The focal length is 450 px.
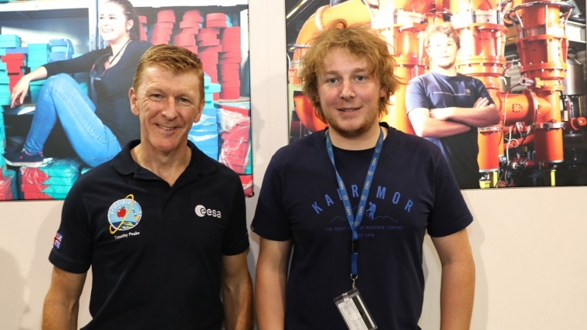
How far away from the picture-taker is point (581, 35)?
1.92 meters

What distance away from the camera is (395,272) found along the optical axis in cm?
148

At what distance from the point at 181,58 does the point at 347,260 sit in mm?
872

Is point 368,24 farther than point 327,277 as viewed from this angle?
Yes

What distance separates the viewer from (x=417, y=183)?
4.96ft

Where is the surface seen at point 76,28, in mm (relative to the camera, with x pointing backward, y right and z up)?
(-1854, -901, 568)

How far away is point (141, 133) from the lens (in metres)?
1.52

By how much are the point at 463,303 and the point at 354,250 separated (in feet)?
1.50

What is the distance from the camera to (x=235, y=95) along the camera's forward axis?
188cm

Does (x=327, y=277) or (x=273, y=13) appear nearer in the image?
(x=327, y=277)

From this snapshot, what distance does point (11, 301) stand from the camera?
6.20 feet

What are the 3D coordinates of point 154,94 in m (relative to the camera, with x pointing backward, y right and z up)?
(-1.48, -0.46, 0.23)

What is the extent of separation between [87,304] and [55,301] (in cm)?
42

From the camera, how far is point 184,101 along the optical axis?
1.51 meters

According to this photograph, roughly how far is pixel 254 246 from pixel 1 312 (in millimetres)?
1103

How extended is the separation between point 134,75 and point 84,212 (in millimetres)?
546

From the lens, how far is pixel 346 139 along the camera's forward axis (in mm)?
1562

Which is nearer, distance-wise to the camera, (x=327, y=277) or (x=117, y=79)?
(x=327, y=277)

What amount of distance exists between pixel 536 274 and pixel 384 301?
87 centimetres

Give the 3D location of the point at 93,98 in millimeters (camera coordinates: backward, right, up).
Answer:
(-1860, -834, 278)

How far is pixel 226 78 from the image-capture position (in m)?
1.87
